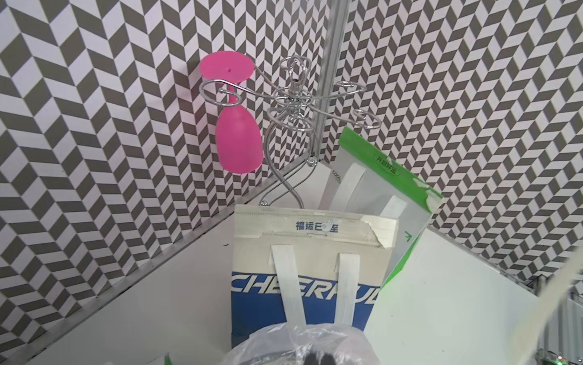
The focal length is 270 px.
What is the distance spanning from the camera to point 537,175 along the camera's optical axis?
1.847ft

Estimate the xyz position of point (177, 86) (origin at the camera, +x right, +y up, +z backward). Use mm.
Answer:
(-172, 136, -442)

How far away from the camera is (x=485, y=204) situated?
0.66m

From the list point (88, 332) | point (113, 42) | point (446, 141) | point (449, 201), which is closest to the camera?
point (113, 42)

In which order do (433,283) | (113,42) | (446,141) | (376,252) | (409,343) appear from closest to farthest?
(376,252), (113,42), (409,343), (433,283), (446,141)

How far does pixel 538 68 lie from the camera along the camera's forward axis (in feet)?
1.64

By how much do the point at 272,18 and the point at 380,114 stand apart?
0.35 meters

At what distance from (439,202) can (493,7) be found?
1.290ft

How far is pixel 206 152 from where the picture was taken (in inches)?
21.57

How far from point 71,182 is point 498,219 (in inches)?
34.19

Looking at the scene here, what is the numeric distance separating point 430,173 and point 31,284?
2.701 feet

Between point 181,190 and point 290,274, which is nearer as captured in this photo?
point 290,274

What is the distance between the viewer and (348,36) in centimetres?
68.8

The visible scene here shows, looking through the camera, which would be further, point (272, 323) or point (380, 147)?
point (380, 147)

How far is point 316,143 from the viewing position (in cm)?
86.6

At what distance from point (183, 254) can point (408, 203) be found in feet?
1.45

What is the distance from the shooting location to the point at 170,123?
460mm

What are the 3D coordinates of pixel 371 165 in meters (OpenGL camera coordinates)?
(0.133, 0.024, -0.436)

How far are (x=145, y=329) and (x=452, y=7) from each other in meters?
0.79

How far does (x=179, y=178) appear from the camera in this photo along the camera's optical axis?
1.718 ft

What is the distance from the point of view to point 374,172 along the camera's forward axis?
1.432 ft

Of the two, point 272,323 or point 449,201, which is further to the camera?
point 449,201

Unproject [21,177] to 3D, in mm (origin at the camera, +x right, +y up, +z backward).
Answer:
(-314, 3, -337)
